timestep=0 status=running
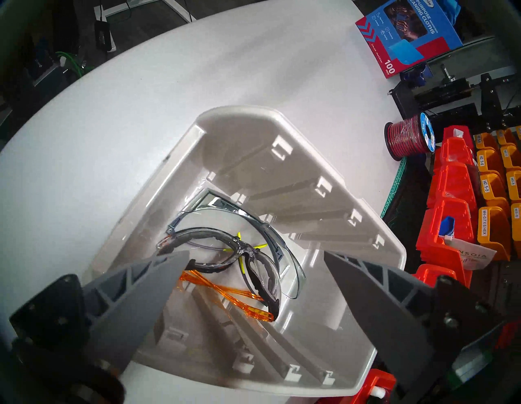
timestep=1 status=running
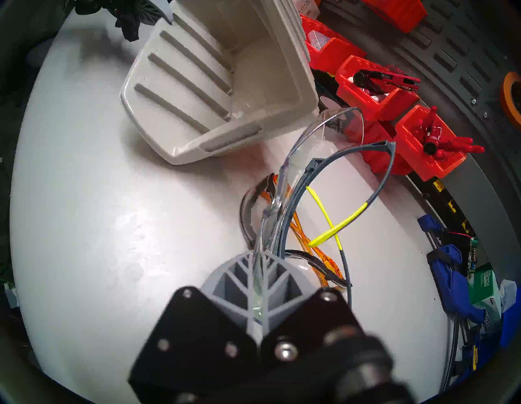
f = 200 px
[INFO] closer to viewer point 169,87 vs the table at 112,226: The table at 112,226.
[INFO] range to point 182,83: 0.204 meters.
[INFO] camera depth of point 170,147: 0.184 meters.
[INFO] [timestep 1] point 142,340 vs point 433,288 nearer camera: Point 142,340.
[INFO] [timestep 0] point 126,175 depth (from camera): 0.182 meters.
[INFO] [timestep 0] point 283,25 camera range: 0.307 meters.
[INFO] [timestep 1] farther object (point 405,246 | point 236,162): Point 405,246.
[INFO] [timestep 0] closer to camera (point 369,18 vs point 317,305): Point 317,305.
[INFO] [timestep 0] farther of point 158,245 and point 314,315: Point 314,315.
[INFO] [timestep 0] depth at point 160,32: 1.003 meters.
